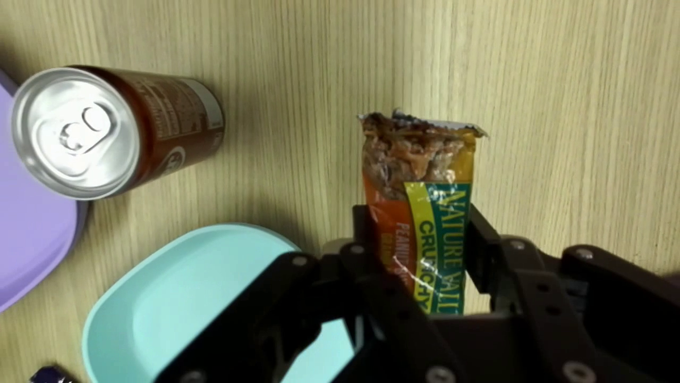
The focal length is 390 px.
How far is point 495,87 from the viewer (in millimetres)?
247

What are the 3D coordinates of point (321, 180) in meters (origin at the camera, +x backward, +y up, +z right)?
(-0.266, 0.005, -0.015)

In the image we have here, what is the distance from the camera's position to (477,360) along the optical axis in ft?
0.264

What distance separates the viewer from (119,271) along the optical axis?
0.944 feet

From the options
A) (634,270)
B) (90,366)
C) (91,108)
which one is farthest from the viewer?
(90,366)

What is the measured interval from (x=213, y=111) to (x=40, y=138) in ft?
0.299

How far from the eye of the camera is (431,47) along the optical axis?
9.56 inches

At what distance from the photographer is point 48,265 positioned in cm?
25.6

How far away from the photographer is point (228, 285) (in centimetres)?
28.4

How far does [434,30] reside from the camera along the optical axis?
24.1 cm

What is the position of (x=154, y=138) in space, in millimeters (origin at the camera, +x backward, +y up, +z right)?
(-167, 21, -81)

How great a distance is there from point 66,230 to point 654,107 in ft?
1.325

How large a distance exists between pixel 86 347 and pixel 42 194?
11.1cm

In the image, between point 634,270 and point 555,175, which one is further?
point 555,175

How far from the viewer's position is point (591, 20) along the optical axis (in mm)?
235

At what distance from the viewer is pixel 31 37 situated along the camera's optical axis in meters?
0.252

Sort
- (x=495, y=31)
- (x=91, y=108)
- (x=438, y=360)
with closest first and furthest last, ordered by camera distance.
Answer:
(x=438, y=360), (x=91, y=108), (x=495, y=31)

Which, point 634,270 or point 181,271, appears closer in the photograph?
point 634,270

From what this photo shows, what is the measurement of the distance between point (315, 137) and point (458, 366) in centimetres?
20.4

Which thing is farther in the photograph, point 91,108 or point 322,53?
point 322,53

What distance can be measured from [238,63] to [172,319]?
0.637ft

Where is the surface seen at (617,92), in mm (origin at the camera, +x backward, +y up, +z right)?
(-244, 60, 172)

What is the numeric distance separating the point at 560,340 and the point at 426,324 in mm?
26
